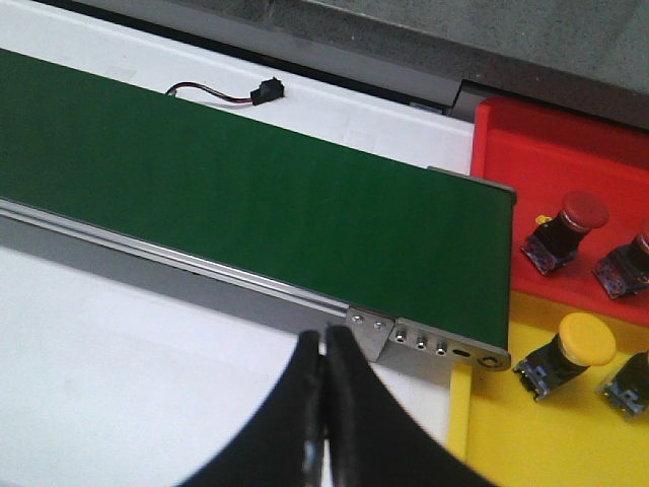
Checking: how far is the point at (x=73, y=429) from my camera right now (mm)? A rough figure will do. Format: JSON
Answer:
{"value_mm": 337}
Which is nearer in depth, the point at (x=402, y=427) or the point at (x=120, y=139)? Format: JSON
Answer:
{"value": "point at (x=402, y=427)"}
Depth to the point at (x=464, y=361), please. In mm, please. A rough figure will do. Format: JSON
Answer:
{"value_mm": 345}
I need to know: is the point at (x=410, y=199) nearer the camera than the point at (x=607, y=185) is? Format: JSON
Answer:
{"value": true}
